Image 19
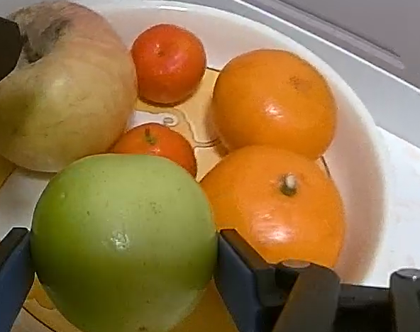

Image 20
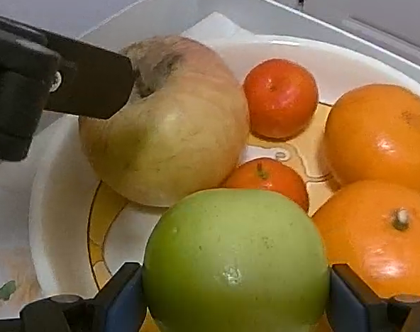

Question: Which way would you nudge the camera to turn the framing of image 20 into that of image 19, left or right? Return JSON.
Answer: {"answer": "right"}

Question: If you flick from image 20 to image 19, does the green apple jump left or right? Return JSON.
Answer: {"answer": "left"}

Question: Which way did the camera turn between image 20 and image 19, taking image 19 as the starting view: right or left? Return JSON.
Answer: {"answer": "left"}

